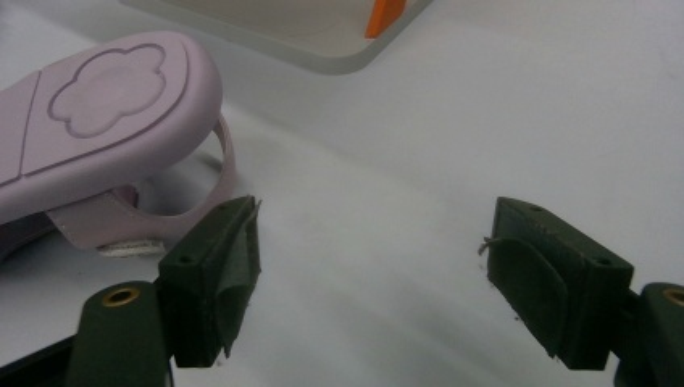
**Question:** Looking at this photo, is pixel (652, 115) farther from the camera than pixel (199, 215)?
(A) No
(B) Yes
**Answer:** (B) Yes

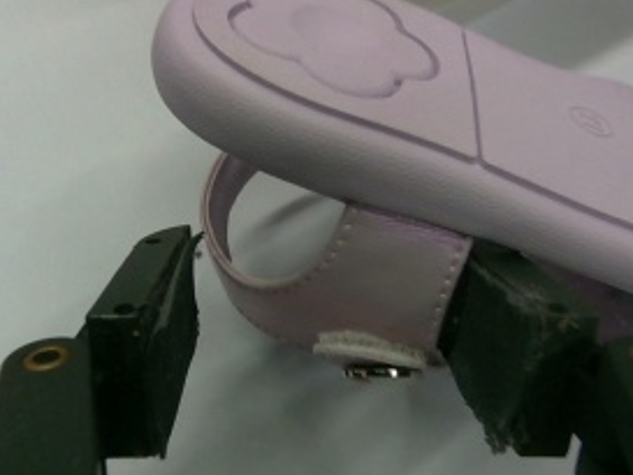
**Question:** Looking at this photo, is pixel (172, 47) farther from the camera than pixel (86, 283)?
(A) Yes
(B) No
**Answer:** (B) No

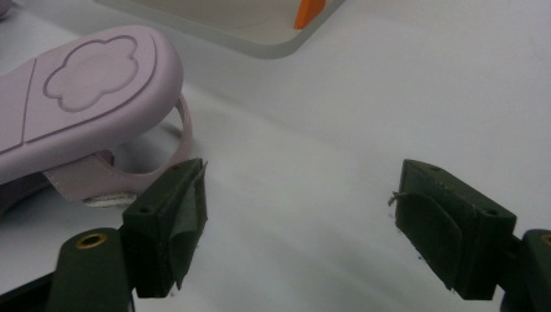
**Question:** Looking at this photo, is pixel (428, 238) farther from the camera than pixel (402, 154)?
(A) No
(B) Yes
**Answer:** (A) No

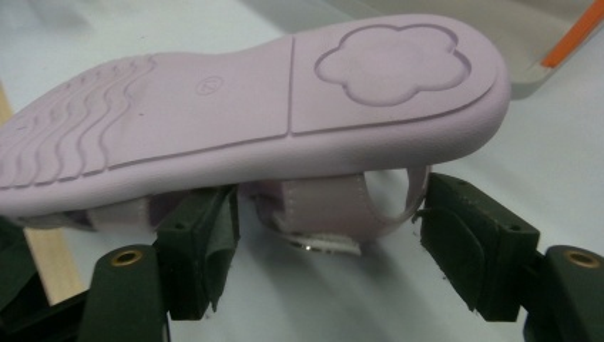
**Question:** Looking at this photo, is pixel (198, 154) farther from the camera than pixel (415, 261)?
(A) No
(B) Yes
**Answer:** (A) No

